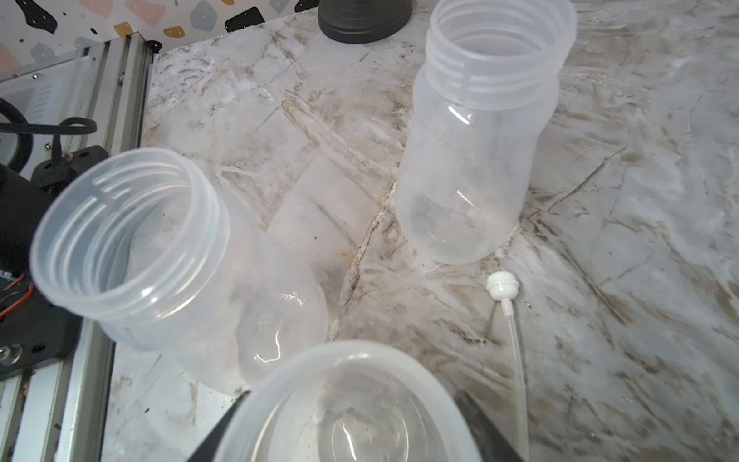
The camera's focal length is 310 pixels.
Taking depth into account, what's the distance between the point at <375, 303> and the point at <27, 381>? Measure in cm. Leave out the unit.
25.3
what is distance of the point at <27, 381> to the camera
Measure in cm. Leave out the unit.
20.4
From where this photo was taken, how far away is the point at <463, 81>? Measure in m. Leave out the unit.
0.111
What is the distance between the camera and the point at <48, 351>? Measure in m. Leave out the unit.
0.203
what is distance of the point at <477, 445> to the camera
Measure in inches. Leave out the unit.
3.0
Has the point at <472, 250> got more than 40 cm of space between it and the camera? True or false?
false
